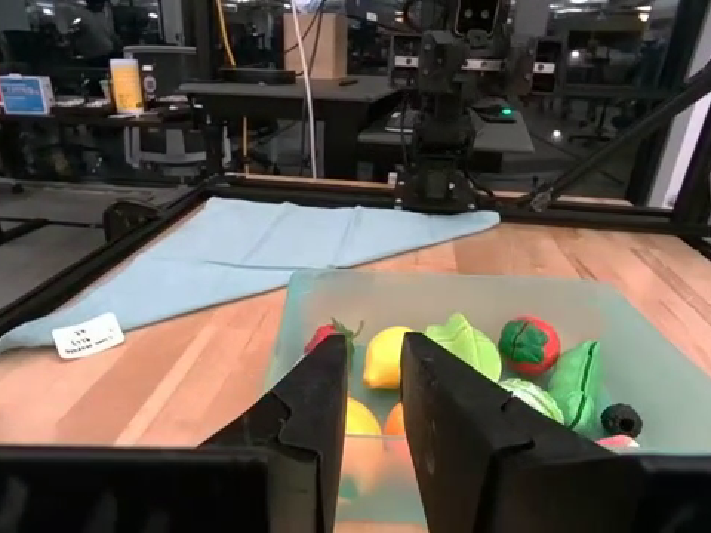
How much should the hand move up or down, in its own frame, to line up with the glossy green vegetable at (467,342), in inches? 4.4 down
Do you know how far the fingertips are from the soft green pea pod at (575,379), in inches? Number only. 10.5
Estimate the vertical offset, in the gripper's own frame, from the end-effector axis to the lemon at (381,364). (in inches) 4.7 down
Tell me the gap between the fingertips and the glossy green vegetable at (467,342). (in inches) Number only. 10.1
